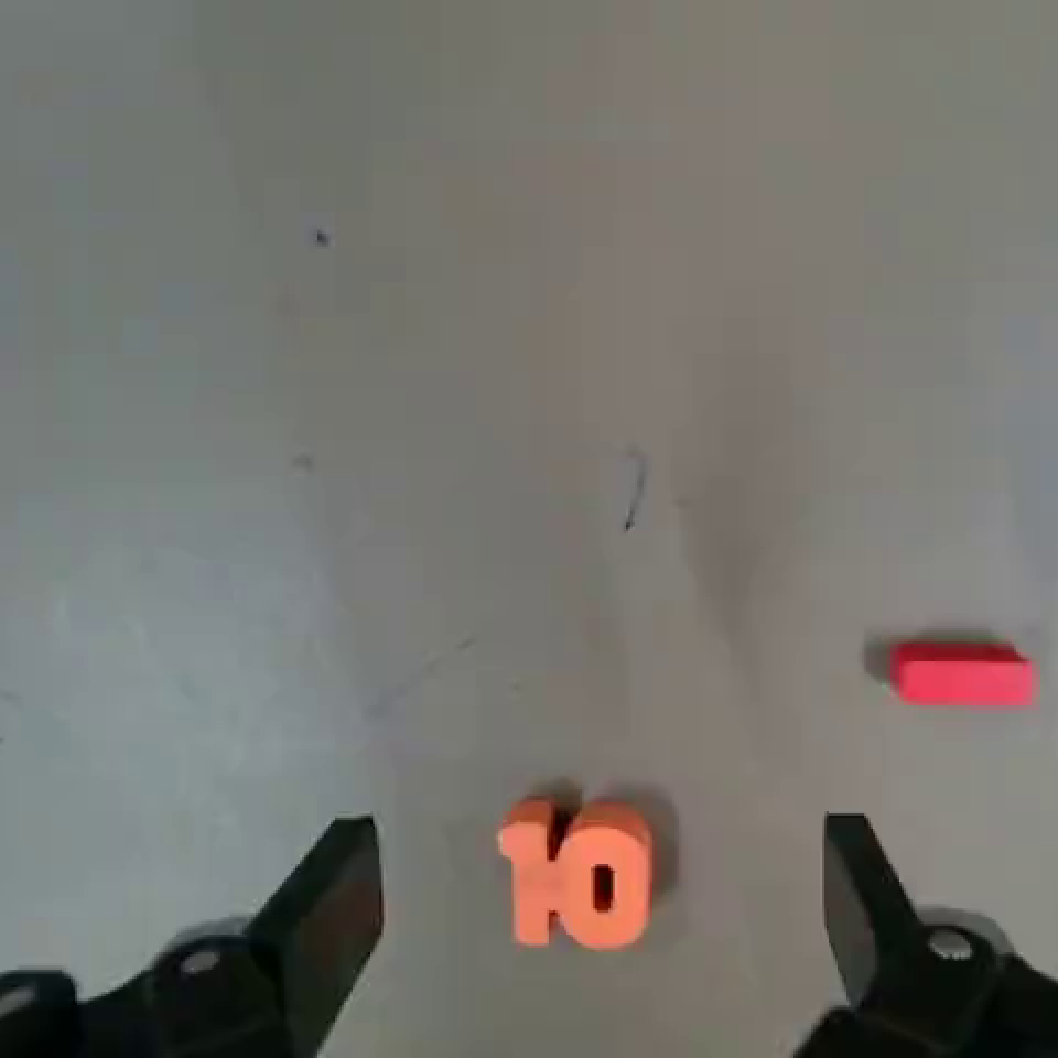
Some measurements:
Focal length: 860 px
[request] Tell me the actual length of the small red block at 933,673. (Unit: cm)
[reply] 3.3
